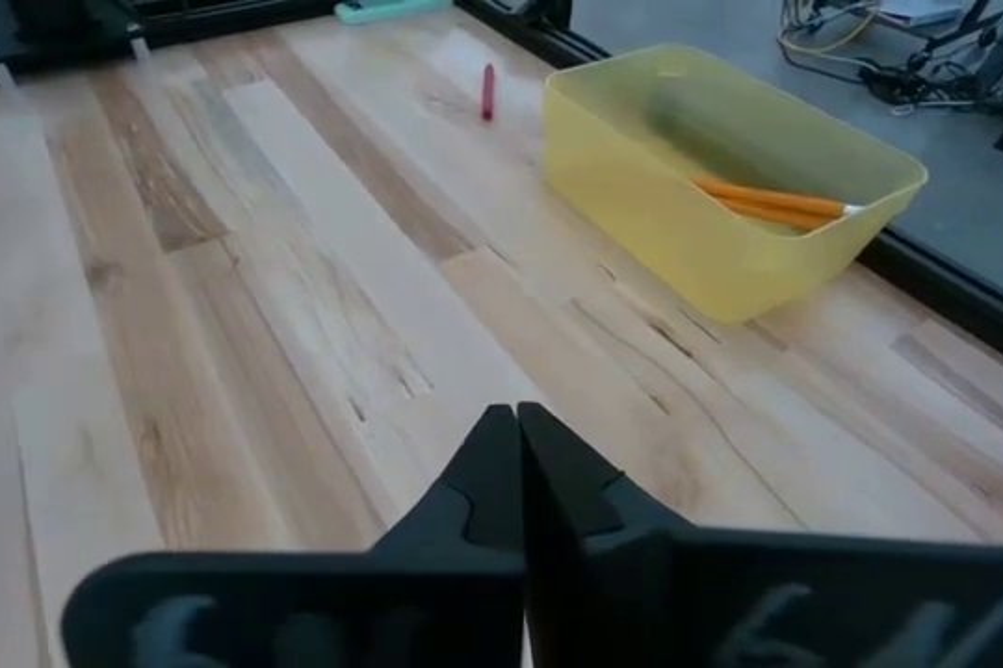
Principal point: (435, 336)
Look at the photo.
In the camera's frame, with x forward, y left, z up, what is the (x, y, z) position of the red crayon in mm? (512, -39, 223)
